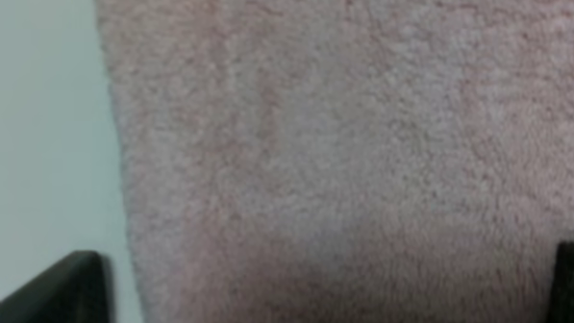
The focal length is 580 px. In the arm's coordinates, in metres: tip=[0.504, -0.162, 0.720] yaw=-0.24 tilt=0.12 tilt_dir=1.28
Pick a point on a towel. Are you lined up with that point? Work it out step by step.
Towel: pixel (363, 93)
Where the gripper would land: (328, 288)
Offset right in the image ≈ 0.007 m
Offset up in the image ≈ 0.041 m
Image right, in the arm's axes = (cos(yaw), sin(yaw)) = (cos(-0.24), sin(-0.24)) = (0.971, -0.238)
Image up, in the arm's axes = (-sin(yaw), cos(yaw)) = (0.238, 0.971)
Move = offset right × image right + offset up × image up = 0.007 × (0.971, -0.238) + 0.041 × (0.238, 0.971) = (0.017, 0.038) m
New position = tip + move = (0.504, -0.162) + (0.017, 0.038) = (0.521, -0.124) m
Length of the move = √(0.017² + 0.038²) = 0.042 m
Lined up (within 0.02 m)? 0.042 ≥ 0.02, so no
